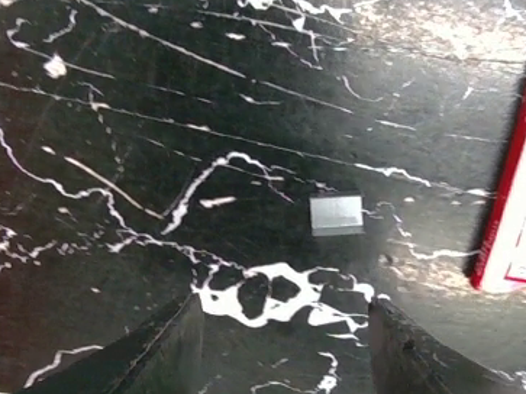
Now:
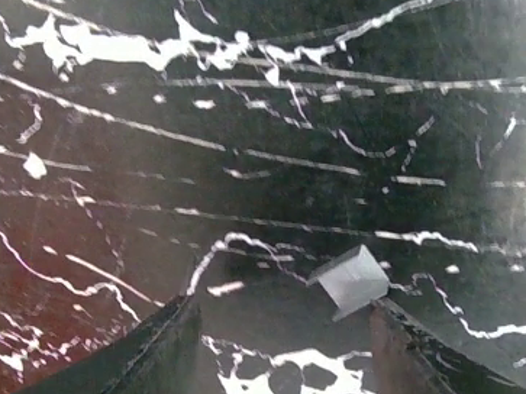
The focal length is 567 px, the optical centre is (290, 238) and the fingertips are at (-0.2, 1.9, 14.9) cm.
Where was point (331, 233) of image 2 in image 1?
[320, 160]
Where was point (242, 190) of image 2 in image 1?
[252, 114]
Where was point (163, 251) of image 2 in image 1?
[165, 161]
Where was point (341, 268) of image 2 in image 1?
[327, 203]
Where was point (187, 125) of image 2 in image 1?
[216, 51]
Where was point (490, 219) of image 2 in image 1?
[442, 162]
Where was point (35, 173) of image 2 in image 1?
[54, 73]
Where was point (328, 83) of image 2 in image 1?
[341, 37]
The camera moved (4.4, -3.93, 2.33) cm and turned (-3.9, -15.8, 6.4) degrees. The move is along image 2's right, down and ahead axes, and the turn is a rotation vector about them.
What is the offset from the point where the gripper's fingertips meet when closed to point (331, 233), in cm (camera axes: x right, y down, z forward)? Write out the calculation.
Same point in image 1: (320, 160)
Lens distortion: small
Corrected for the turn = (320, 160) rotated by (3.9, 15.8, -6.4) degrees = (472, 103)
Shift in x = 472 − 331 = 141 px
Pixels from centre = 472 − 290 = 182 px
Depth = (focal length × move right − pixels from centre × move ahead) / shift = (567 × 4.4 − 182 × 2.33) / 141 = (2494.8 − 424.06) / 141 = 2070.74 / 141 = 14.7 cm
Right of the camera = (x − centre x) × depth / focal length = (331 − 290) × 14.7 / 567 = 1.1 cm
Down from the camera = (y − centre y) × depth / focal length = (233 − 238) × 14.7 / 567 = -0.1 cm
From the fingertips = (right, down, depth) − fingertips = (1.1, -0.1, 14.7) − (-0.2, 1.9, 14.9) = (1.3, -2.0, -0.2) cm
Between the fingers? maybe
